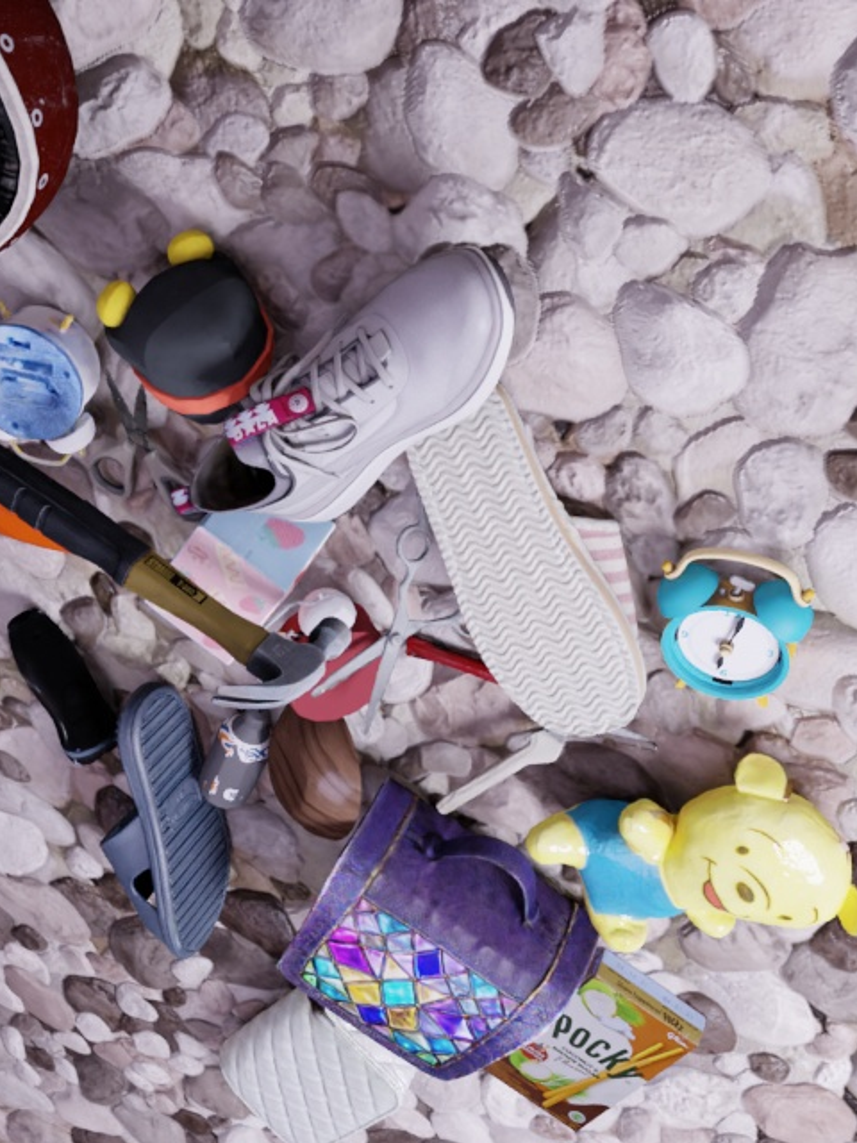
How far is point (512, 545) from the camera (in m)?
1.066
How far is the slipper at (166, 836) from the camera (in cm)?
138.4
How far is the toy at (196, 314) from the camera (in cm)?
107.1
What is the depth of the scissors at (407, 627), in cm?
114.2
